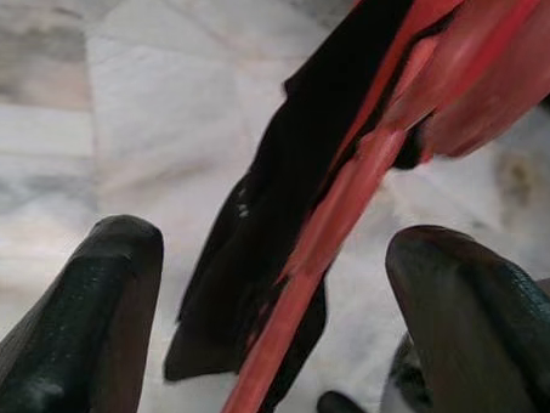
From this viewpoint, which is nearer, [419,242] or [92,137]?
[419,242]

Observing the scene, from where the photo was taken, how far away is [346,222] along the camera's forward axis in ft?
0.630

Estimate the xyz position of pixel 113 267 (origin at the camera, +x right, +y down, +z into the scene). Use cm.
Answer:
(-2.3, 0.9, 7.0)

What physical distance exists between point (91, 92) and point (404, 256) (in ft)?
3.346

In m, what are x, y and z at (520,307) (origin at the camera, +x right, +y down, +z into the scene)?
(0.033, 0.014, 0.067)

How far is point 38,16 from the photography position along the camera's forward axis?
1.071 metres

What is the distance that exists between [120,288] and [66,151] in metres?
0.941

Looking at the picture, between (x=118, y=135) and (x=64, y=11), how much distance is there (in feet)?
1.208

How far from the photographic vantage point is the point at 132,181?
929mm

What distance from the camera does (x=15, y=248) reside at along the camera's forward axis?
2.667ft

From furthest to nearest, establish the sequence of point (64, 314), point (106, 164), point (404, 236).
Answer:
1. point (106, 164)
2. point (404, 236)
3. point (64, 314)

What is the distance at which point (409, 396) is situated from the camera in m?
0.505

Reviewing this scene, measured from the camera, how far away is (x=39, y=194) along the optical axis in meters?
0.867

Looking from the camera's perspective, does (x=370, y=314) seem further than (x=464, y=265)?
Yes

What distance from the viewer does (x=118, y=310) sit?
0.065 meters

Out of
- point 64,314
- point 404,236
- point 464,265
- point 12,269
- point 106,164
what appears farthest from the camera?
point 106,164

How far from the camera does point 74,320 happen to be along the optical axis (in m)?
0.060

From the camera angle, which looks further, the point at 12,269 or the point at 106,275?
the point at 12,269

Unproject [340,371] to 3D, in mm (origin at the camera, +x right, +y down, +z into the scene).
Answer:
(109, 277, 833)

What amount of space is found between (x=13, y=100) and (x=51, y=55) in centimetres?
14.3

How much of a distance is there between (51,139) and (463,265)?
97.1 centimetres

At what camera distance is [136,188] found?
924 mm

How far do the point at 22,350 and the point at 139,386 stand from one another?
0.027m
